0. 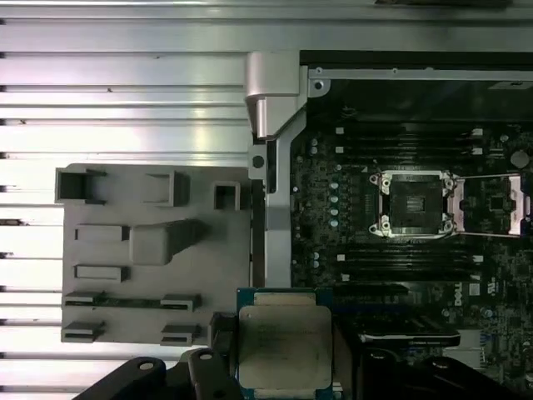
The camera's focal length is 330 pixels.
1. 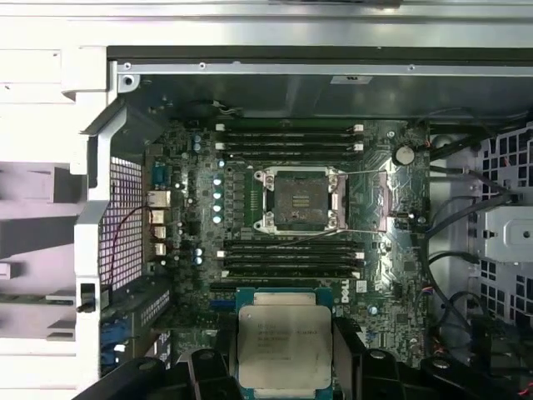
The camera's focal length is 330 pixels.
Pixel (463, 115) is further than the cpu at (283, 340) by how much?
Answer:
7.7 inches
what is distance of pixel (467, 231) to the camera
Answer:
14.9 inches
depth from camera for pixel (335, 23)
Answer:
15.3 inches
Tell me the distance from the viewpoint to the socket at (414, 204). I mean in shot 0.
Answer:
14.3 inches
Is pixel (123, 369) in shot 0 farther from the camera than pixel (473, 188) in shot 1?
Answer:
no
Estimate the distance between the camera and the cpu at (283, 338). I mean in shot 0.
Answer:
6.0 inches
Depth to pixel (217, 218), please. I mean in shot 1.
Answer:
14.3 inches
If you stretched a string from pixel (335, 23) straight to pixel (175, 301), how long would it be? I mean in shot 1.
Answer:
14.7 inches
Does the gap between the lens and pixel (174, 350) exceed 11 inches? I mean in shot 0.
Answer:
yes
